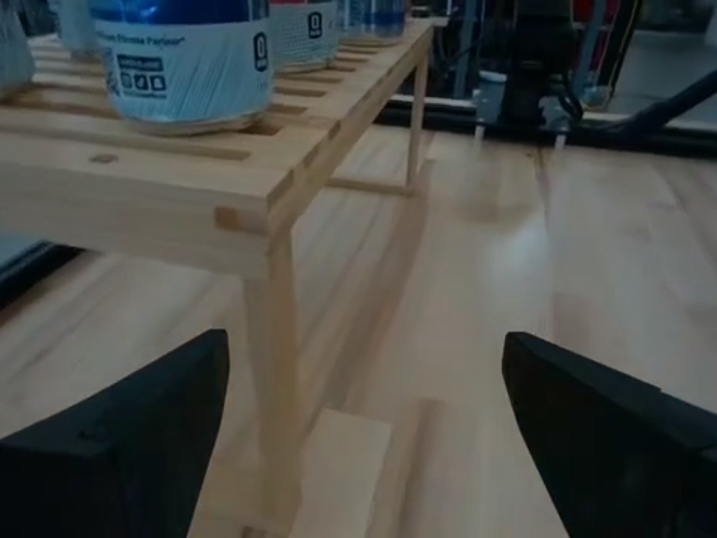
Check the wrist cam and decide if the hand goes up or down to aim at the can @ [184, 47]. Tell me briefly.
Up, in the image.
How far should the hand move laterally to line up with the shelf leg @ [269, 314]? In centimetres, please. Tell me briefly.
3.0 cm to the left, more or less.
How far away from the viewer does the can @ [184, 47] sit? In centimetres, please. Tell me briefly.
Roughly 14.0 cm from the viewpoint.
For alignment with the can @ [184, 47], would you move the gripper left or right? Tell me briefly.
Left, I think.
